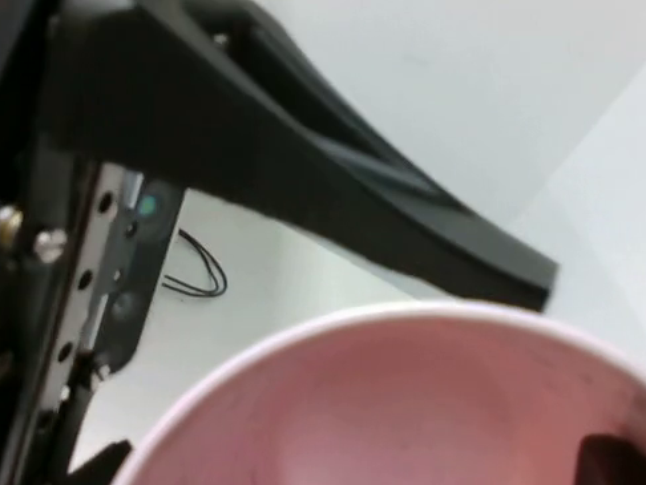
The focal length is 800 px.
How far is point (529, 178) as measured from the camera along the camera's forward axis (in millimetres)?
862

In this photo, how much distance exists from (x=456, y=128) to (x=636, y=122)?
176 millimetres

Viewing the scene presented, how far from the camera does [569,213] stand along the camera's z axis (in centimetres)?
83.6

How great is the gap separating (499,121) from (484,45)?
3.14 inches

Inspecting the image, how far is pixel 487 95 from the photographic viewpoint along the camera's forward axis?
2.739ft

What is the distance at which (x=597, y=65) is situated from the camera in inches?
31.24

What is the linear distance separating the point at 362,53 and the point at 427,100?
0.277 feet

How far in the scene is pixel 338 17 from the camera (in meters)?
0.84

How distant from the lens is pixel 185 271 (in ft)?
2.96

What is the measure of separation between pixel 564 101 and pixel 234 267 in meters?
0.42

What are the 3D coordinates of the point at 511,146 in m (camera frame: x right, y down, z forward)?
(0.198, -0.101, 0.853)

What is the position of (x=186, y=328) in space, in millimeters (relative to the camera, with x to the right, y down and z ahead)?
(-139, 89, 818)

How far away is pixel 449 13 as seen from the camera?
31.80 inches

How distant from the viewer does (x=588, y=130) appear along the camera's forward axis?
0.82m

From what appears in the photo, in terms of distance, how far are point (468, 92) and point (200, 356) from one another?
38.6 cm

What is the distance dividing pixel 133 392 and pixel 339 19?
432 mm

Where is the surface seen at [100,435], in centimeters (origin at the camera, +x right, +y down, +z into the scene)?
(-17.9, 15.5, 64.2)

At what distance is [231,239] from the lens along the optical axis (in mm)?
1020
